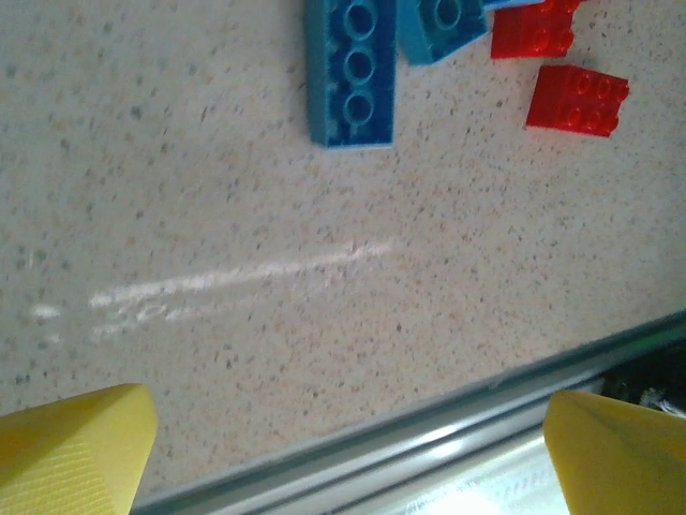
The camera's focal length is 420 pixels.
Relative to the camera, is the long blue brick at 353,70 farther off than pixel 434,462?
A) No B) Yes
A) No
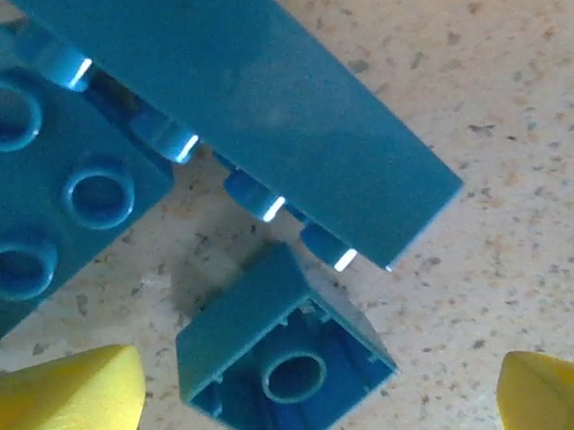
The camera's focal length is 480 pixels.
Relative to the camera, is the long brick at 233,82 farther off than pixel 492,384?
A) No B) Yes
A) No
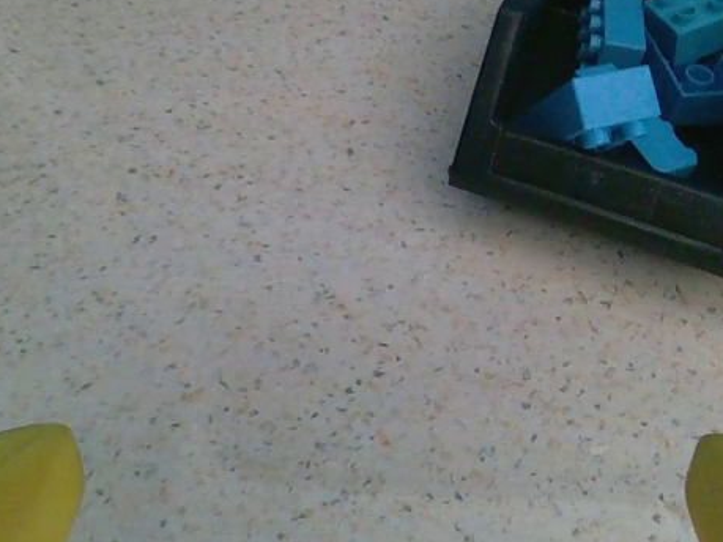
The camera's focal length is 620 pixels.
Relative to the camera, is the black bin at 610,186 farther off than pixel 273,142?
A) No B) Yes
A) No
